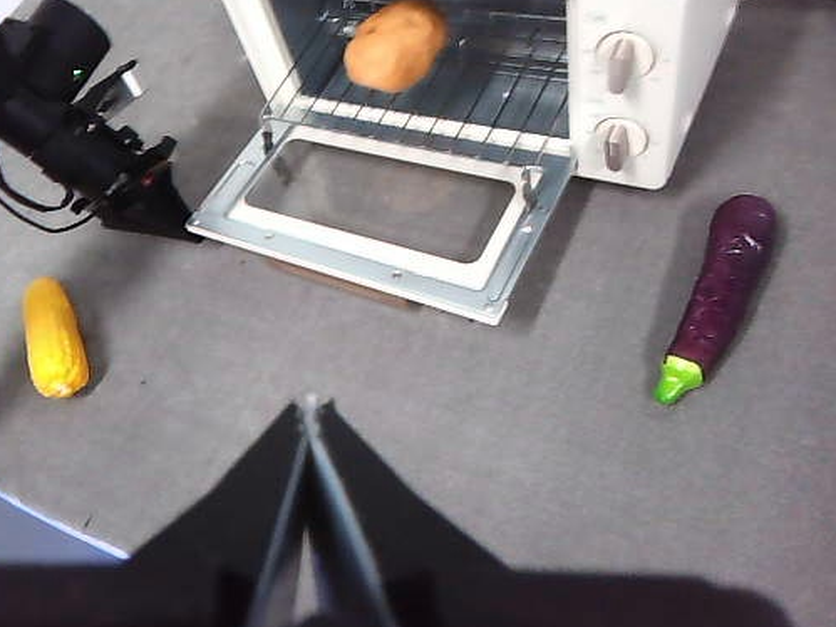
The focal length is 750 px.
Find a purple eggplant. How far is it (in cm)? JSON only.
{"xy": [722, 285], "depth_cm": 50.7}
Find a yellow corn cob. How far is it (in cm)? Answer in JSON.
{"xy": [54, 337], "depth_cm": 64.3}
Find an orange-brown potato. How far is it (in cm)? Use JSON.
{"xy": [396, 46], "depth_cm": 59.3}
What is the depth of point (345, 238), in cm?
61.3
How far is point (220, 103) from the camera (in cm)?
82.2
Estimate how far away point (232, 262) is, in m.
0.69
